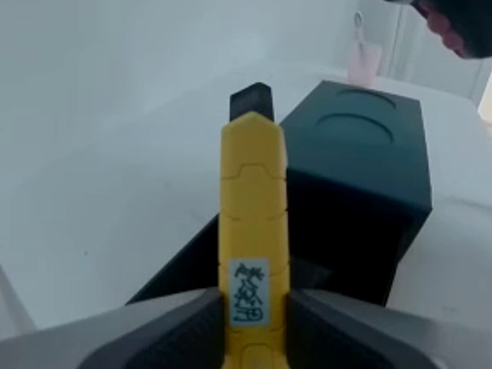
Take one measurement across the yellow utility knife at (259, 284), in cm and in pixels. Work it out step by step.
Actual size ~ 2.9 cm
Endpoints: (219, 287), (289, 282)
Size in the image = sqrt((289 - 219)**2 + (287 - 282)**2) = 70 px
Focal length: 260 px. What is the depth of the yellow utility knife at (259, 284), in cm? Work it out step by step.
Depth = focal length * actual size / size in the image = 260 * 2.9 / 70 = 10.8 cm
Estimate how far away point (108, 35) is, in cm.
33.8
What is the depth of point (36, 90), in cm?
27.3
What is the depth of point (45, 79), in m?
0.278
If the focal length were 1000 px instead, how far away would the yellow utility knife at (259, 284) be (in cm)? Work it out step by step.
Depth = focal length * actual size / size in the image = 1000 * 2.9 / 70 = 41.4 cm
